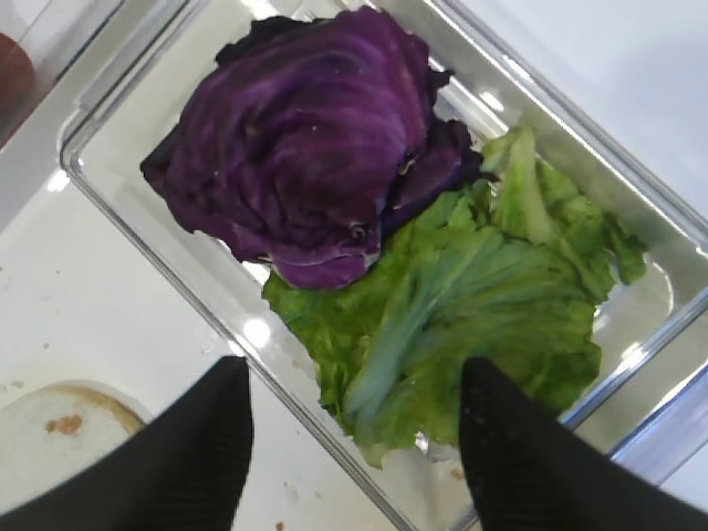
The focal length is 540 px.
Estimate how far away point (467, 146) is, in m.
0.198
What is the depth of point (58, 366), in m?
0.251
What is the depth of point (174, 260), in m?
0.242
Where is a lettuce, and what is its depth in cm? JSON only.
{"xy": [465, 311], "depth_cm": 19.4}
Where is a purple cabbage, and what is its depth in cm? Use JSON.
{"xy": [311, 145], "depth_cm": 19.4}
